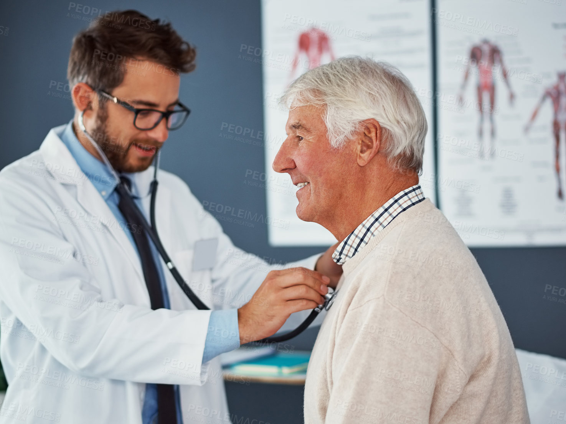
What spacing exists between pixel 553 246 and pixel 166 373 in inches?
66.4

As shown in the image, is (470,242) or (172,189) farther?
(470,242)

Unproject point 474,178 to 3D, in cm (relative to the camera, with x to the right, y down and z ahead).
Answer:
(77, -13, 234)

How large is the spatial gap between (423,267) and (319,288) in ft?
0.93

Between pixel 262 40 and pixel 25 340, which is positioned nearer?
pixel 25 340

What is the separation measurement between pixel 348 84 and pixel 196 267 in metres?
0.79

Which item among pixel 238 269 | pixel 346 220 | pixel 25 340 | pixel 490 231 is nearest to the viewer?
pixel 346 220

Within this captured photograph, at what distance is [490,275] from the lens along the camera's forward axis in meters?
2.35

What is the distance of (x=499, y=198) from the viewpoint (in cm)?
230

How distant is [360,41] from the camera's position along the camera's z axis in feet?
8.18

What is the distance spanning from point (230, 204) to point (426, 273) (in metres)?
1.90

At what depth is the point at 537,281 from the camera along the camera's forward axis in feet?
7.55

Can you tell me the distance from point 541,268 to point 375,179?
152 centimetres

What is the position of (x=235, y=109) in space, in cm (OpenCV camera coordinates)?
(-23, -49, 272)

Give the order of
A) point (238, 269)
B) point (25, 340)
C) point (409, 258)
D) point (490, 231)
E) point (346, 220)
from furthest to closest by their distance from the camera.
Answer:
point (490, 231)
point (238, 269)
point (25, 340)
point (346, 220)
point (409, 258)

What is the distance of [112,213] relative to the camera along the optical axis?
1.50 m

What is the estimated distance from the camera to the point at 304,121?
3.60 feet

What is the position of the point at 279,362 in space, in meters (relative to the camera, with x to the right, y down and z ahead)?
(-0.02, 0.63, 2.39)

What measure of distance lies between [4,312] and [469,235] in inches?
68.8

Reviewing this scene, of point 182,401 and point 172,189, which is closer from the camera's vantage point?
point 182,401

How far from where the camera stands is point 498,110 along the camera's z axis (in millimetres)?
2298

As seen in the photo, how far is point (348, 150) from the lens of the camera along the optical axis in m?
1.06

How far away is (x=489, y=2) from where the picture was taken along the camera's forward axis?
229 cm
